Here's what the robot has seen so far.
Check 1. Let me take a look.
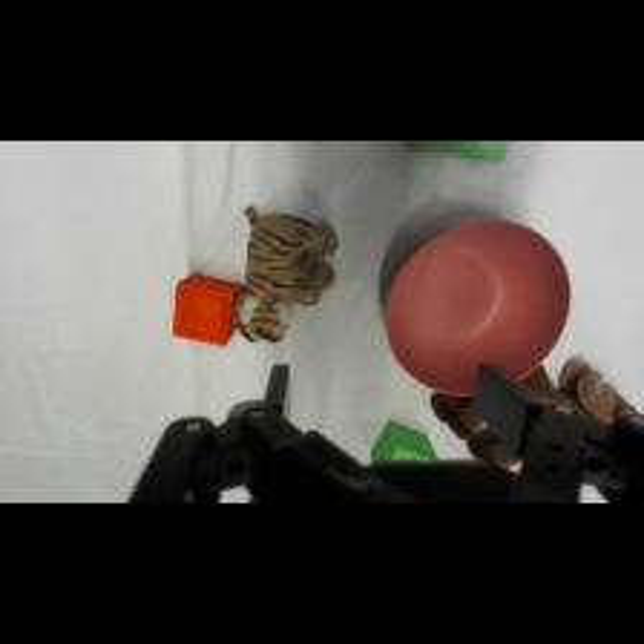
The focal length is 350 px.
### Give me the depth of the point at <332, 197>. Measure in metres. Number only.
0.362

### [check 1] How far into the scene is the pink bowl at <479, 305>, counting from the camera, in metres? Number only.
0.396

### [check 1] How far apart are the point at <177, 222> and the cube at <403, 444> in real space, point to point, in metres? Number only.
0.363

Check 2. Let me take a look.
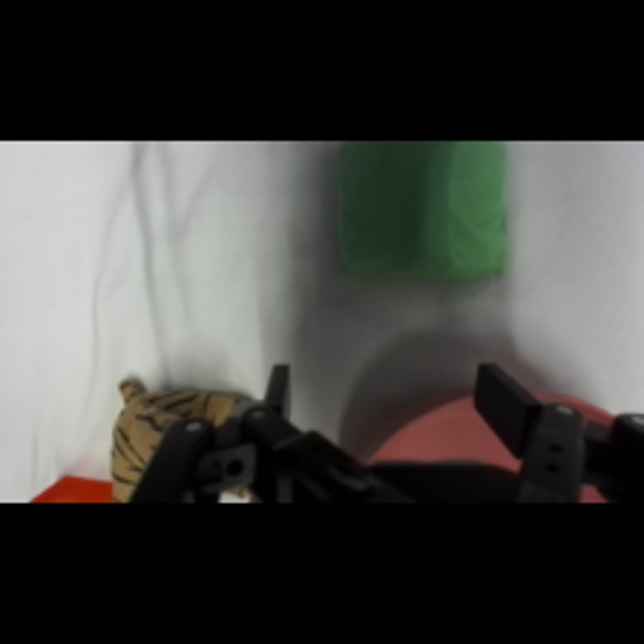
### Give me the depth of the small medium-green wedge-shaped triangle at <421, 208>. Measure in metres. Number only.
0.177

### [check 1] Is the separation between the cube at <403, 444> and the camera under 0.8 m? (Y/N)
Y

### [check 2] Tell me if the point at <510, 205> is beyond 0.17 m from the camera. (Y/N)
Y

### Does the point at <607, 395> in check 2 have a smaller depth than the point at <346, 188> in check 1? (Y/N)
Y

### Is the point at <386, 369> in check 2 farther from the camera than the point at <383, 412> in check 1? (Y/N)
N

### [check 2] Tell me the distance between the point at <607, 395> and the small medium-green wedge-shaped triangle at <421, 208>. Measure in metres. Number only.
0.179

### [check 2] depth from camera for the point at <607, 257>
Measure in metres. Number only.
0.215

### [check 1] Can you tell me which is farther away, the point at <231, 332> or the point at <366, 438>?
point at <366, 438>

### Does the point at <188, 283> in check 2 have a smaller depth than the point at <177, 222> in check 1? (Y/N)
Y

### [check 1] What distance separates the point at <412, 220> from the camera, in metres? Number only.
0.369

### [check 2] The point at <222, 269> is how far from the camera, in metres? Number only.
0.231

